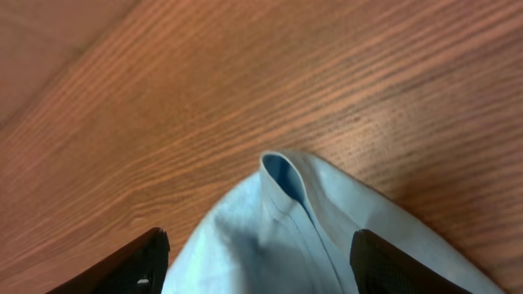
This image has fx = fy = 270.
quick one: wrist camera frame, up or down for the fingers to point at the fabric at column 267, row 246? Down
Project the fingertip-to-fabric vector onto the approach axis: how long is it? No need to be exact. 4 centimeters
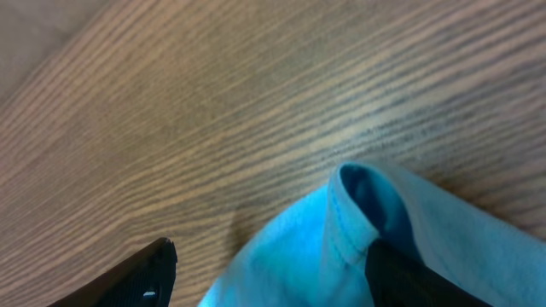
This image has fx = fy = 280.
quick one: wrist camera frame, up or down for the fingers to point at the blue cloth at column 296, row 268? Down
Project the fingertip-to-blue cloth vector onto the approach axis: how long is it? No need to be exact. 1 centimeter
